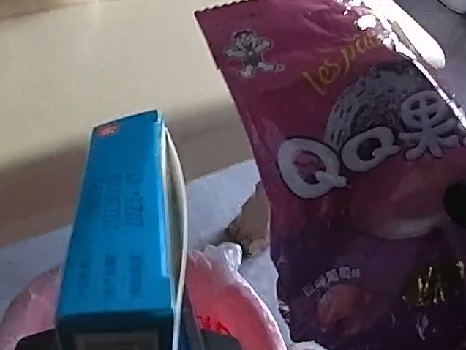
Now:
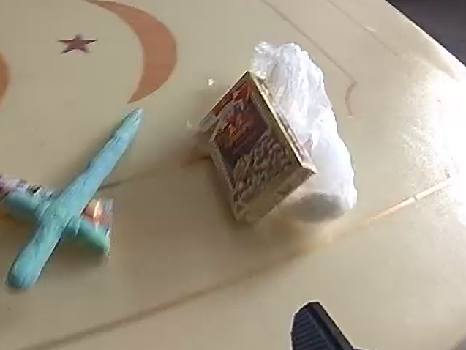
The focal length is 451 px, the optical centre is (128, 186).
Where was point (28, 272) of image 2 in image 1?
out of view
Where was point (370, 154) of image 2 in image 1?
out of view
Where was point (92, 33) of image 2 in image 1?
out of view
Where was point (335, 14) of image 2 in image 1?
out of view
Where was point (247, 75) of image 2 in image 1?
out of view
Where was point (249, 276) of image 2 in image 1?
out of view
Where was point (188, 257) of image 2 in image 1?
out of view
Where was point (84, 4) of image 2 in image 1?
out of view
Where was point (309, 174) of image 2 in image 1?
out of view
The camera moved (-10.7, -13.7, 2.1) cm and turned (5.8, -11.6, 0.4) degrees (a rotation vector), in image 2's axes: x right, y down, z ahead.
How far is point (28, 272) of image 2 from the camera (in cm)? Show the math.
In image 1: out of view, so can't triangulate
Estimated depth ≈ 22.0 cm
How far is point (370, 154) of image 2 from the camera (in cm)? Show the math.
In image 1: out of view, so can't triangulate
Estimated depth ≈ 34.4 cm
